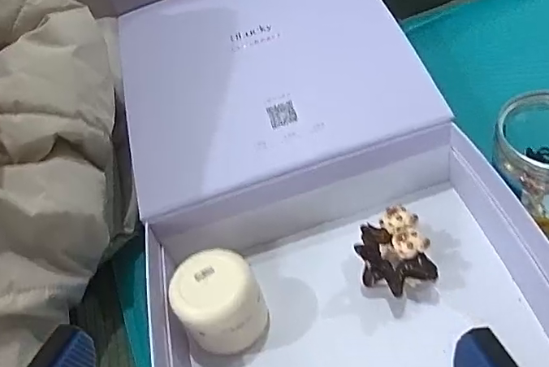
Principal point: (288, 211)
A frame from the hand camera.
**how far is the cream round jar from the camera along each axis (x right, y down, z forward)? give three numbers in cm.**
[-3.3, 6.1, 27.5]

